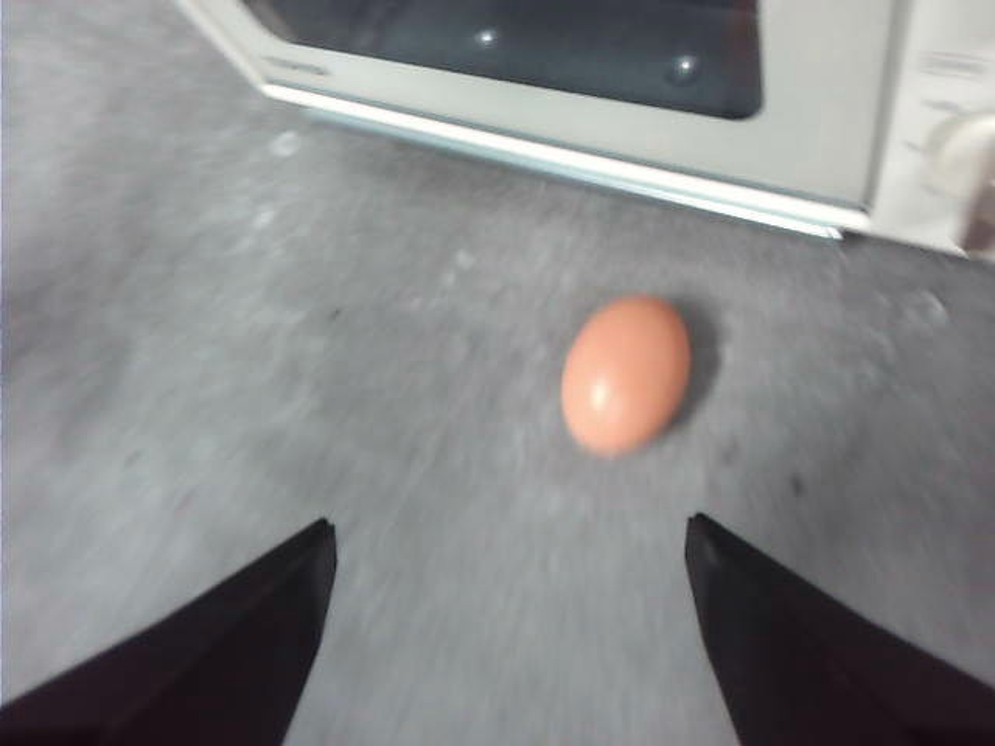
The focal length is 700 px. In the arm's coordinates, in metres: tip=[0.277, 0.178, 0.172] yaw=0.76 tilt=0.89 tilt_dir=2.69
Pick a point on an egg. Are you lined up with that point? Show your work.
Egg: pixel (627, 372)
Going straight down, the gripper lands at: (669, 621)
Error right in the picture ≈ -0.001 m
Error up in the picture ≈ 0.078 m
Picture right, in the arm's axes = (cos(yaw), sin(yaw)) = (cos(0.76), sin(0.76)) = (0.725, 0.689)
Picture up, in the arm's axes = (-sin(yaw), cos(yaw)) = (-0.689, 0.725)
Move = error right * picture right + error up * picture up = -0.001 * (0.725, 0.689) + 0.078 * (-0.689, 0.725) = (-0.054, 0.056) m
New position = tip + move = (0.277, 0.178) + (-0.054, 0.056) = (0.223, 0.234) m
Distance to move = sqrt((-0.054)^2 + 0.056^2) = 0.078 m
Lined up (within 0.02 m)? 0.078 >= 0.02, so no
